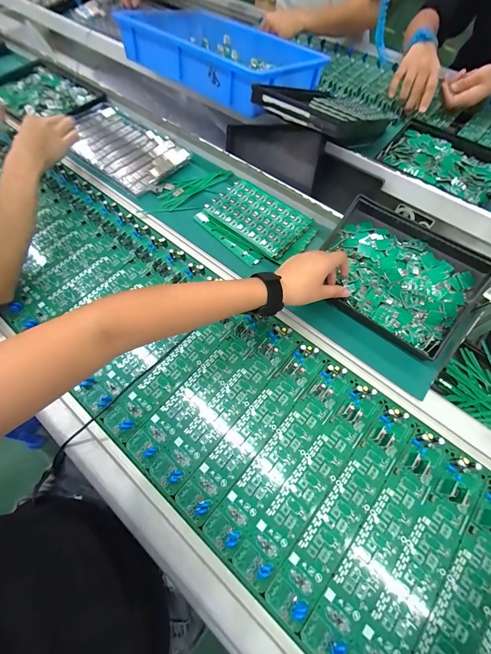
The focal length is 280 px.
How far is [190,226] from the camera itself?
546mm

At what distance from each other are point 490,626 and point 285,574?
0.22 metres

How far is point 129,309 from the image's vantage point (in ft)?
0.97

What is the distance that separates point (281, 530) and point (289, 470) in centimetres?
6.7

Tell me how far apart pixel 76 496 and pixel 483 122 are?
3.759 feet

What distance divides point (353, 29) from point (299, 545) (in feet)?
4.01

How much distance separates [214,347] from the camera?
436 millimetres

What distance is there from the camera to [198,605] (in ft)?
0.98

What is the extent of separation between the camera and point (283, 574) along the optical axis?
318 mm

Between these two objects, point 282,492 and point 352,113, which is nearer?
point 282,492

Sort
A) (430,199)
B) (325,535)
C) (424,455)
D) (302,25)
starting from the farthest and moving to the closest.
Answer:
(302,25), (430,199), (424,455), (325,535)

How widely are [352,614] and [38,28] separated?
1866mm

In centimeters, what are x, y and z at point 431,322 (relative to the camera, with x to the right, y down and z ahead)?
(26.7, -0.6, 40.2)

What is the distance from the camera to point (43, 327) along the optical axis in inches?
10.11

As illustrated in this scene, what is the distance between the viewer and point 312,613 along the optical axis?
0.994 ft

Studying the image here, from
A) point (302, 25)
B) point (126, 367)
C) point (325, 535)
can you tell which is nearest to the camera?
point (325, 535)

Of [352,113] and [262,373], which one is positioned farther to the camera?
[352,113]

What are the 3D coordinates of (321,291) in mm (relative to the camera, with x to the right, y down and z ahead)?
(102, -48, 377)

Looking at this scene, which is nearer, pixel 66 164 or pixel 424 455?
pixel 424 455

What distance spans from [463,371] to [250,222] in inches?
18.33

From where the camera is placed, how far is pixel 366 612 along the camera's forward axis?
0.30m

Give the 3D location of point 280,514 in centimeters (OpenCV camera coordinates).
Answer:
(4.3, 23.0, 34.2)

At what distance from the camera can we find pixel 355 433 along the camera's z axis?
0.38 meters
